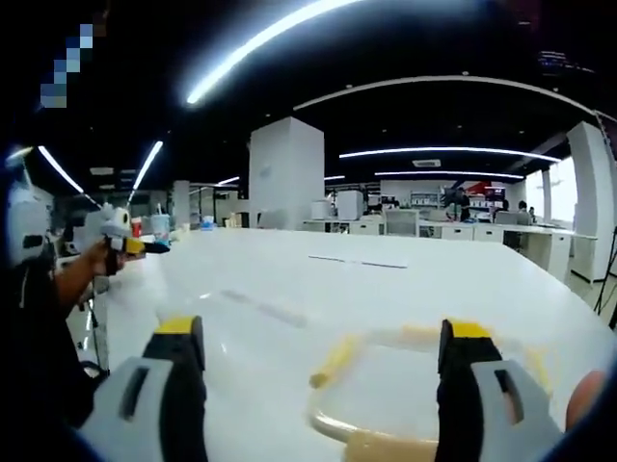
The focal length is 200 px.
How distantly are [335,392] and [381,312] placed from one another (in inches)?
6.28

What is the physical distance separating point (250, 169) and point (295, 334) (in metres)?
3.946

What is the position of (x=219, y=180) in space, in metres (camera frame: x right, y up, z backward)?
(-3.149, 1.691, -5.706)

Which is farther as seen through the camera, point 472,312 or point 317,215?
point 317,215

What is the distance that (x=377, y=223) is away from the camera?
2.475 meters

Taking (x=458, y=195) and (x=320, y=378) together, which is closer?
(x=320, y=378)

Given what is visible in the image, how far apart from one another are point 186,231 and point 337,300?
5.517 ft

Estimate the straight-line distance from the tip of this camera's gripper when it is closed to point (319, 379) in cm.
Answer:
7.7

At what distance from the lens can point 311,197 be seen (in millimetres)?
3655

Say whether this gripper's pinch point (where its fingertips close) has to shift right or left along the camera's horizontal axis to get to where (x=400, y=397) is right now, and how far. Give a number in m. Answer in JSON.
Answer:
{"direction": "right", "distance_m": 0.054}

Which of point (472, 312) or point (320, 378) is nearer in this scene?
point (320, 378)

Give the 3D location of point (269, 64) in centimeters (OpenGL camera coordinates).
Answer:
(-62.9, 215.4, -183.5)

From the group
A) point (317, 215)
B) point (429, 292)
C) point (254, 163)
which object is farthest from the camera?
point (254, 163)

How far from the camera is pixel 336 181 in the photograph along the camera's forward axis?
6.112 meters

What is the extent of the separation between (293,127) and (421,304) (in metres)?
3.588

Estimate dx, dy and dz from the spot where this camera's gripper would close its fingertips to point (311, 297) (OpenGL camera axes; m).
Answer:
(-0.024, -0.053, -0.205)

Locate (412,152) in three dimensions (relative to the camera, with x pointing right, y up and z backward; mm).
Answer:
(2623, 2302, -4982)

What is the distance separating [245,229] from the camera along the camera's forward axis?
1670 mm

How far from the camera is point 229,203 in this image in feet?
18.788

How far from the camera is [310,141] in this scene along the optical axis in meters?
3.618

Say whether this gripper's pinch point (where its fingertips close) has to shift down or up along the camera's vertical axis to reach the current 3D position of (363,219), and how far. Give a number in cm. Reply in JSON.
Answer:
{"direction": "up", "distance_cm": 24.0}

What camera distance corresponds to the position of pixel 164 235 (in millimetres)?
721

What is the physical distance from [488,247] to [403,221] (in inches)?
65.44

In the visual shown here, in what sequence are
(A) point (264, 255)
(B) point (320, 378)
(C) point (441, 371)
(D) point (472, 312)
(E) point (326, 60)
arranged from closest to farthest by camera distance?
(C) point (441, 371) < (B) point (320, 378) < (D) point (472, 312) < (A) point (264, 255) < (E) point (326, 60)

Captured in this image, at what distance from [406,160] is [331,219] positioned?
13.390 ft

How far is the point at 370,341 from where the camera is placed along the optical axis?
20.2 cm

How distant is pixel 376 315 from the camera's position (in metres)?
0.263
